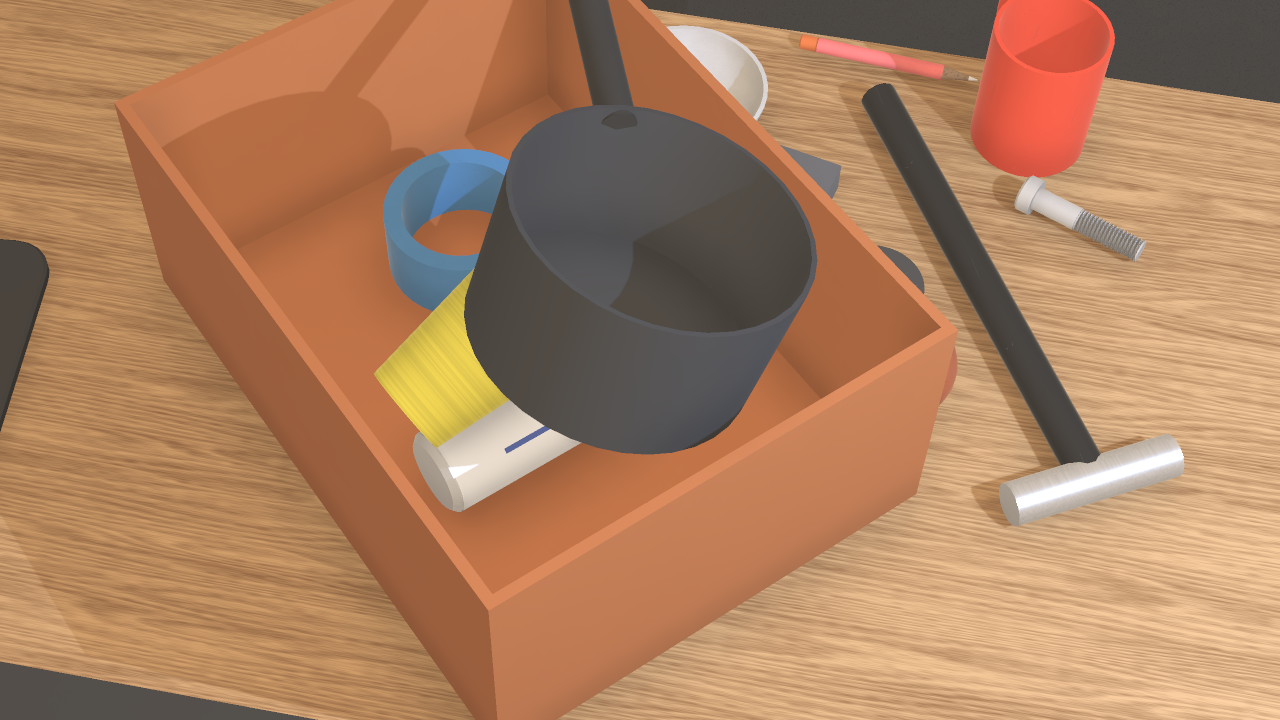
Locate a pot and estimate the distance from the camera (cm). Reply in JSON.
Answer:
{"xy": [644, 256], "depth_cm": 117.0}

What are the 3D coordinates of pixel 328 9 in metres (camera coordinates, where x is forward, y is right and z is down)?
(1.225, -0.187, -0.210)

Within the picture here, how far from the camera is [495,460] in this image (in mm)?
1190

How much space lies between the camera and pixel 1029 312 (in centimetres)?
131.8

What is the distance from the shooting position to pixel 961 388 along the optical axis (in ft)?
4.209

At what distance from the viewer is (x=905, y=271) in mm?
1311

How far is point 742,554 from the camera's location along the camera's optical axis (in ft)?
3.739

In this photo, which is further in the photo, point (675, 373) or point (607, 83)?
point (607, 83)

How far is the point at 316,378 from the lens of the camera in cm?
107.3

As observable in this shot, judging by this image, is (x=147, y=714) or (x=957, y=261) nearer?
(x=147, y=714)

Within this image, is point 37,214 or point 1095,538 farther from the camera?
point 37,214

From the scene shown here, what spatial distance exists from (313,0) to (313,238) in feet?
0.723

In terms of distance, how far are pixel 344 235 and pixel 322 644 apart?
11.69 inches

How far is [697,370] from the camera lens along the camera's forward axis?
102.4cm

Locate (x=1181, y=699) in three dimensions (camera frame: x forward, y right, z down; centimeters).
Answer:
(116.3, 30.9, 19.4)

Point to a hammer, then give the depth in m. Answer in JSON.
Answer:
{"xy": [1016, 345], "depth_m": 1.273}

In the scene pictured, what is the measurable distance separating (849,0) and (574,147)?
2.765 ft

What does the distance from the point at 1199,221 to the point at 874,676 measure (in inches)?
16.31

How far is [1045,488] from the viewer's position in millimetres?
1211
